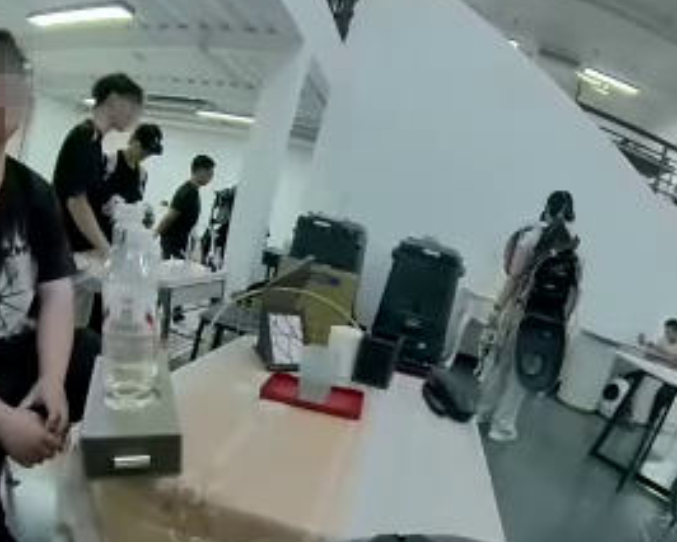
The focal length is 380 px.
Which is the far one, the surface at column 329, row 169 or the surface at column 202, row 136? The surface at column 202, row 136
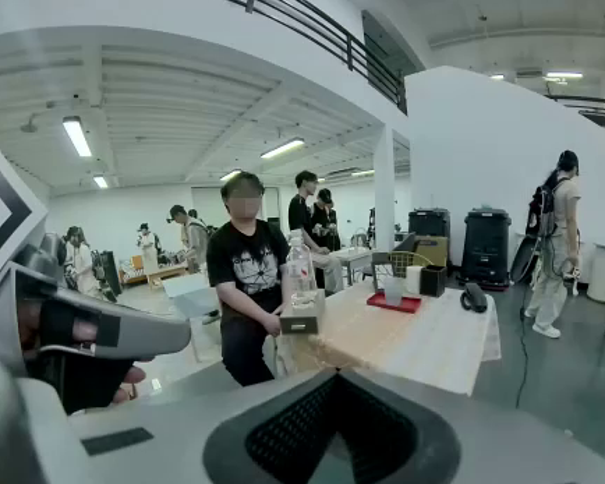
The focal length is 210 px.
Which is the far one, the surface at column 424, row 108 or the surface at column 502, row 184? The surface at column 424, row 108
